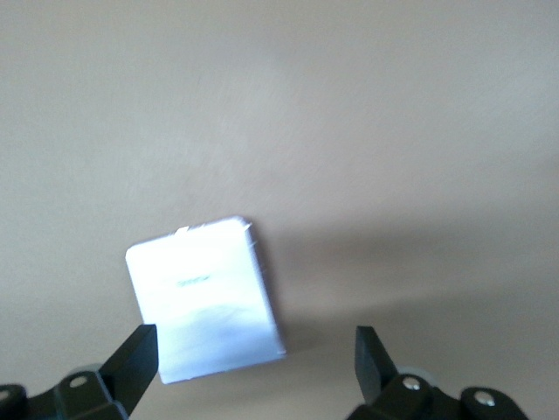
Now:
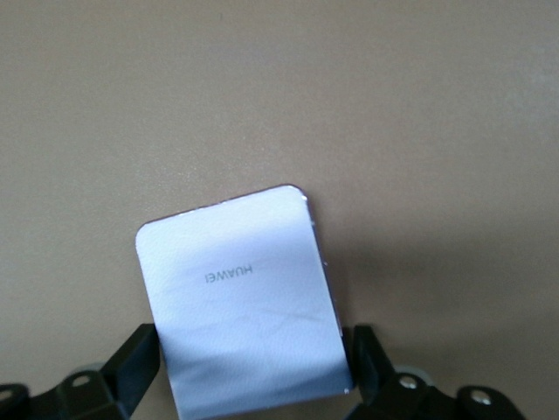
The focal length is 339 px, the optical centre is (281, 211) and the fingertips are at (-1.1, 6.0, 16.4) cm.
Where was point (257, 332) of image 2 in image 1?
[214, 321]
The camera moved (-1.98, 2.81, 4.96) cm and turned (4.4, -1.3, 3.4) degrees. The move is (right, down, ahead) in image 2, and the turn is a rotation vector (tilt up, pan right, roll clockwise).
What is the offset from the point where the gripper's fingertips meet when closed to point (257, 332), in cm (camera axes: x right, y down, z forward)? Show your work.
Same point in image 1: (214, 321)
Lens distortion: small
With the camera's turn undone = (214, 321) rotated by (-4.4, 1.3, -3.4) degrees = (228, 354)
Parallax in x = 228 - 257 = -29 px
Pixels from centre = 228 - 281 = -53 px
Depth = (focal length * move right - pixels from centre * move ahead) / parallax = (339 * (-1.98) - (-53) * 4.96) / (-29) = (-671.22 - (-262.88)) / (-29) = -408.34 / (-29) = 14.1 cm
Right of the camera = (x - centre x) * depth / focal length = (257 - 281) * 14.1 / 339 = -1.0 cm
Down from the camera = (y - centre y) * depth / focal length = (332 - 211) * 14.1 / 339 = 5.0 cm
Offset = (right, down, depth) - fingertips = (-1.0, 5.0, 14.1) - (-1.1, 6.0, 16.4) = (0.1, -1.0, -2.3) cm
Would closing now pinch that exact spot? maybe
